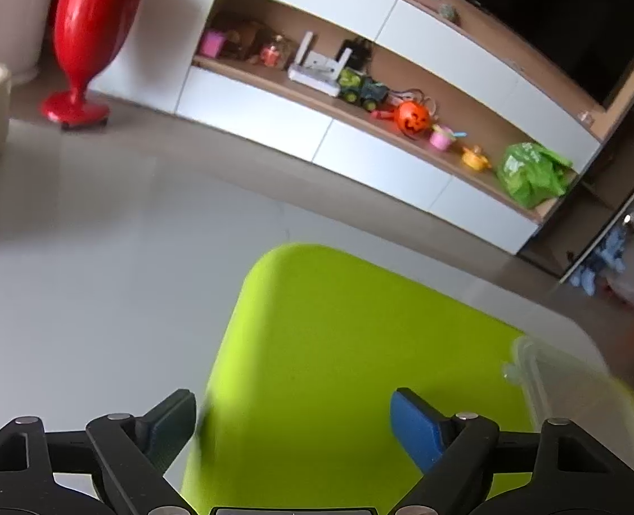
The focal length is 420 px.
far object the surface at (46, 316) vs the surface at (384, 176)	the surface at (384, 176)
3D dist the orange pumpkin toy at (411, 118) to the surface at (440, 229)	1.6 feet
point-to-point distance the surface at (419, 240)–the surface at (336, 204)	1.2 feet
